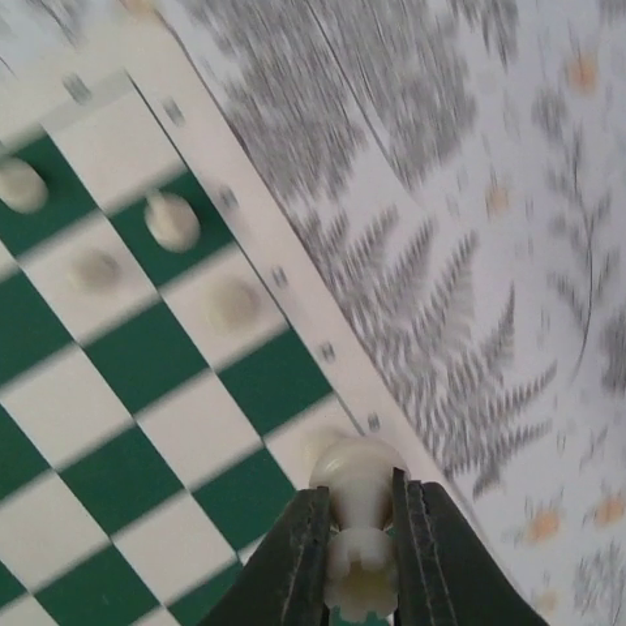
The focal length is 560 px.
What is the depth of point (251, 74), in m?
0.218
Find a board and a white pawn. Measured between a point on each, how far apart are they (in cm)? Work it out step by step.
Board: pixel (55, 436), depth ≈ 22.0 cm
White pawn: pixel (9, 179), depth ≈ 20.1 cm
Offset in the image plane ≈ 9.7 cm
Depth offset = 22.0 - 20.1 = 1.9 cm
Straight-line distance = sqrt(offset in the image plane^2 + depth offset^2) = sqrt(9.7^2 + 1.9^2) = 9.9 cm
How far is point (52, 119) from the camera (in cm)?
20.6
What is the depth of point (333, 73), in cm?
22.4
